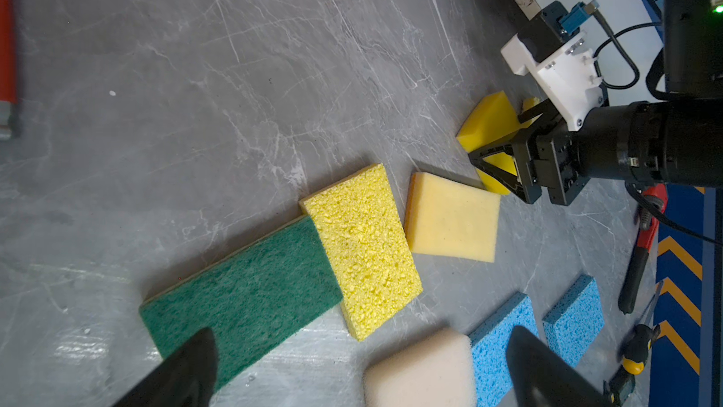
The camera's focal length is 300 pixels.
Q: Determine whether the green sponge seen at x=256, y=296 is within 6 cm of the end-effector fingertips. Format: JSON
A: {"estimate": false}
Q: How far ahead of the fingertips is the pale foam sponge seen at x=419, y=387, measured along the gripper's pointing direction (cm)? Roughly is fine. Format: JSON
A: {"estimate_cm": 9}
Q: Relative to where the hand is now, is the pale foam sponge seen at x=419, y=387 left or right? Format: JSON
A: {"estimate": "right"}
